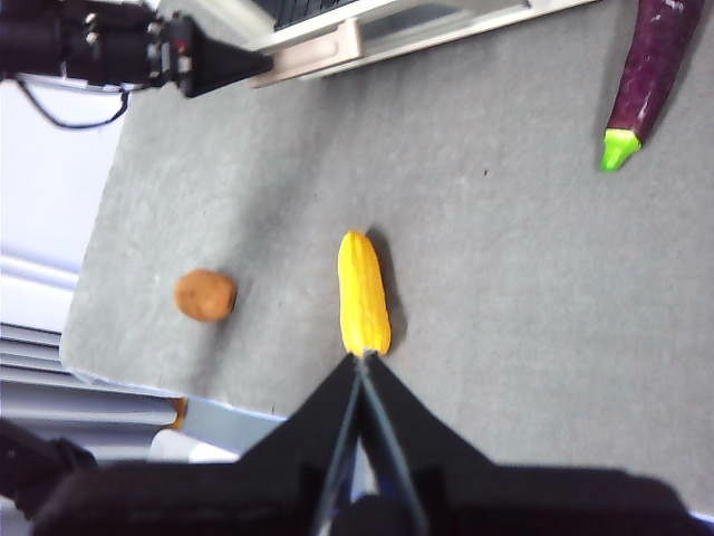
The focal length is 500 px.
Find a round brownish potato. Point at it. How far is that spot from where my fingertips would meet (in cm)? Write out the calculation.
Where the fingertips would meet: at (365, 363), depth ≈ 13.4 cm
Round brownish potato: at (204, 295), depth ≈ 59.5 cm
Forward = object depth - fingertip depth = 59.5 - 13.4 = 46.1 cm
Right of the fingertips ≈ -19.1 cm
Down from the fingertips ≈ 0.9 cm
Straight-line distance = √(forward² + right² + down²) = √(46.1² + (-19.1)² + 0.9²) = 49.9 cm
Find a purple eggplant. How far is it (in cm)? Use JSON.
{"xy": [665, 27], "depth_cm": 36.8}
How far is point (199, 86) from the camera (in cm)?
44.9
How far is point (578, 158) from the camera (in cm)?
42.0
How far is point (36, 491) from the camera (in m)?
0.479
